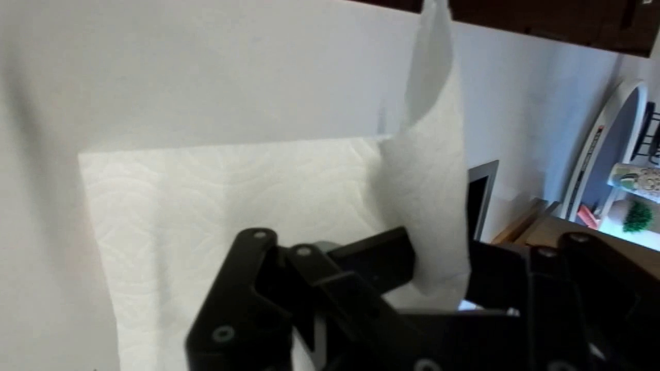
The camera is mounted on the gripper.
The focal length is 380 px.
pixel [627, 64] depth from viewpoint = 798 mm
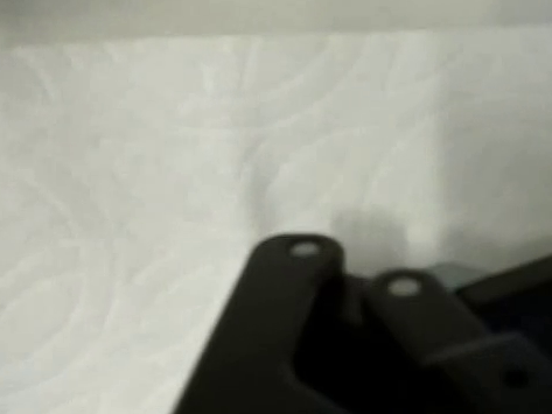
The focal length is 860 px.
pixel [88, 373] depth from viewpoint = 198 mm
